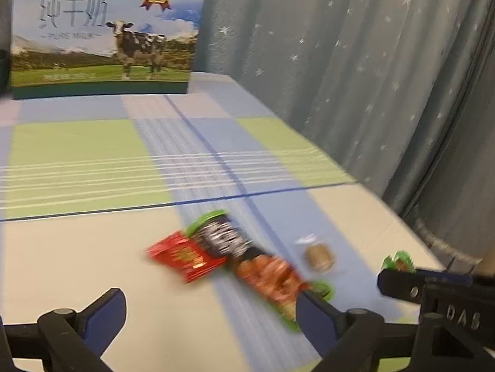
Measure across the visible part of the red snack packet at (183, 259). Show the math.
True span ≈ 2.5 cm
Edge pixels: (175, 272), (194, 242)
Span in pixels = sqrt((194 - 175)^2 + (272 - 242)^2) = 36 px
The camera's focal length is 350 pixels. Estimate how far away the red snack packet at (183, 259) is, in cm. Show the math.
Depth = focal length * true span / span in pixels = 350 * 2.5 / 36 = 24.3 cm
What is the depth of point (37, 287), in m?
0.207
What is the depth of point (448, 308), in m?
0.127
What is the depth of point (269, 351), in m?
0.207
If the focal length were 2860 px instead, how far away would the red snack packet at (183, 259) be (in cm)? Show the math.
Depth = focal length * true span / span in pixels = 2860 * 2.5 / 36 = 198.6 cm
